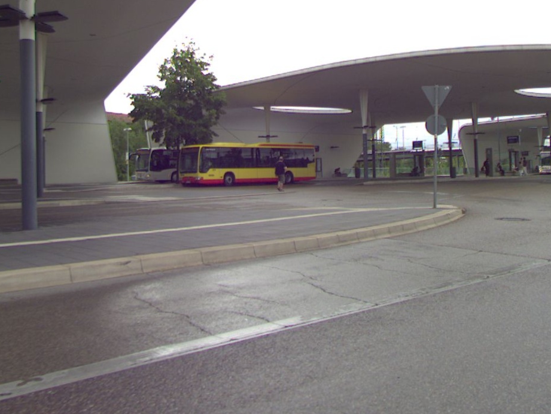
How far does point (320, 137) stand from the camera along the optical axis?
7046 centimetres

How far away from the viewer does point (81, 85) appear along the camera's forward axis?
38.5 meters

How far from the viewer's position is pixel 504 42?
34411mm

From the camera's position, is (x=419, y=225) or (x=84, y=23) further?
(x=84, y=23)

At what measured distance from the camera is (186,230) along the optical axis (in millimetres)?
11147

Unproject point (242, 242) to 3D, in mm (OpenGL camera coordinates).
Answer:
(-521, -518, -9241)

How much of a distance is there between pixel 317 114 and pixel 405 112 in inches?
368

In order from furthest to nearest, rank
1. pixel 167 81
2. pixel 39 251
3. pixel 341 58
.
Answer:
pixel 167 81 → pixel 341 58 → pixel 39 251

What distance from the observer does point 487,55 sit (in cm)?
3539

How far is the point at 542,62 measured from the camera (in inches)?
1459

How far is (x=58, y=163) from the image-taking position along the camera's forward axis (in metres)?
48.6

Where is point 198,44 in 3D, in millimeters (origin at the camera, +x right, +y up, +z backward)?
(-5823, 11828, -44003)

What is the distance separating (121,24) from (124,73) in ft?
45.9

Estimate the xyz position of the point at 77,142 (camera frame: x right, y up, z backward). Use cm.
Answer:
(-1699, 526, -4957)

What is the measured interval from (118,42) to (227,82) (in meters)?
19.2

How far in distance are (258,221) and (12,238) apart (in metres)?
4.94

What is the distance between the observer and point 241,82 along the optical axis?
44105 mm

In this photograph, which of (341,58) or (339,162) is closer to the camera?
(341,58)

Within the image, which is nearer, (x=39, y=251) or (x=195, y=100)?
(x=39, y=251)

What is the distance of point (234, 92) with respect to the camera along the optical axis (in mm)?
46556

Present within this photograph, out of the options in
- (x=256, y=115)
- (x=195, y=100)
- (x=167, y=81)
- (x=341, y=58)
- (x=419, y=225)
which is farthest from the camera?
(x=256, y=115)

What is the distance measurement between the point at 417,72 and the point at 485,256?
101 feet

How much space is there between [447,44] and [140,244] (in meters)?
30.0
